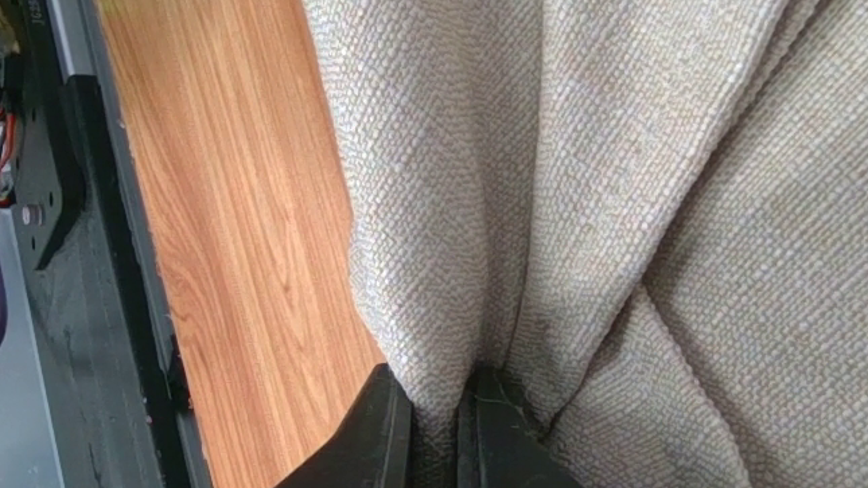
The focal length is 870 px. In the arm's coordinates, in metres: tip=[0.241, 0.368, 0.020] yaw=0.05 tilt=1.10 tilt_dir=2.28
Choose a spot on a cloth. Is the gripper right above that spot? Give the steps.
Cloth: pixel (814, 81)
Going straight down, the gripper lands at: (484, 374)
Offset right in the image ≈ 0.061 m
Offset up in the image ≈ 0.045 m
Image right, in the arm's axes = (cos(yaw), sin(yaw)) = (cos(0.05), sin(0.05)) = (0.999, 0.050)
Image up, in the arm's axes = (-sin(yaw), cos(yaw)) = (-0.050, 0.999)
Move = offset right × image right + offset up × image up = 0.061 × (0.999, 0.050) + 0.045 × (-0.050, 0.999) = (0.059, 0.048) m
Target = tip + move = (0.241, 0.368) + (0.059, 0.048) = (0.300, 0.416) m
Distance to move = √(0.059² + 0.048²) = 0.076 m
Lined up (within 0.02 m)? 0.076 ≥ 0.02, so no
